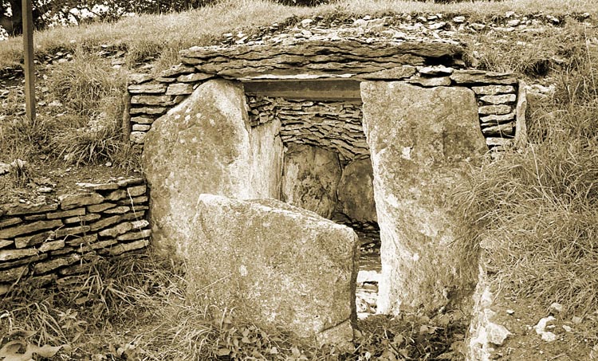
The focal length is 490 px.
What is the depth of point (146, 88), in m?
4.637
